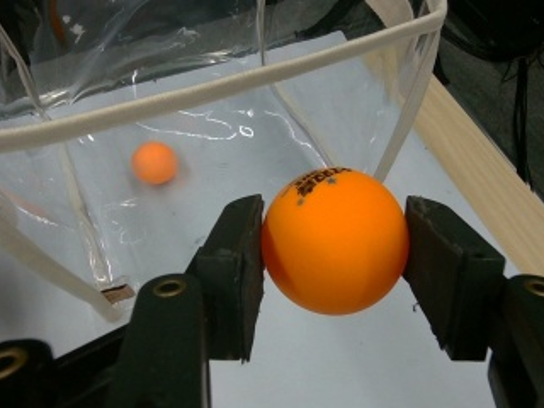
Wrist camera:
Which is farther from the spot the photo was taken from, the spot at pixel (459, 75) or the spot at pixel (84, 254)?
spot at pixel (459, 75)
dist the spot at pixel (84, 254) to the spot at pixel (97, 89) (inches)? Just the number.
6.7
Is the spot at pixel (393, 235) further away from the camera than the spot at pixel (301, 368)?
No.
